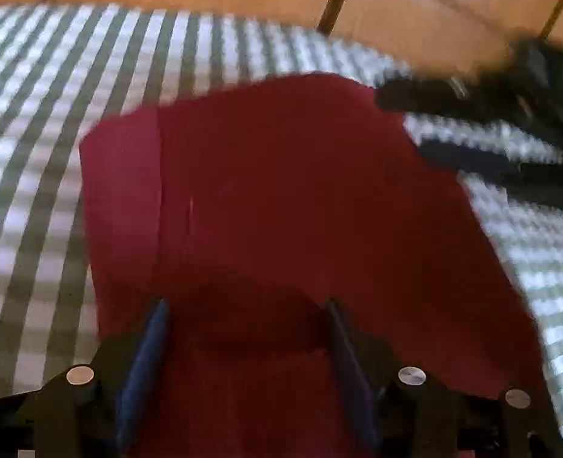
From this vantage point, how far off is point column 41, row 367?
In this image, the depth of point column 41, row 367 is roughly 0.152 meters.
Tell me the distance from the viewpoint to point column 183, row 74.
Point column 183, row 74 sits 0.332 meters from the camera.
Point column 14, row 187 — depth?
Relative to the camera, point column 14, row 187 sits at a depth of 0.203 meters.
Depth estimate for point column 369, row 50, please.
Point column 369, row 50 has a depth from the camera of 0.484 meters.
Between point column 9, row 113 and point column 515, row 16, what's closest to the camera?
Depth-wise, of point column 9, row 113 and point column 515, row 16, the nearer is point column 9, row 113.
Point column 14, row 105 — depth?
The distance between the lens and point column 14, row 105 is 0.242 meters.
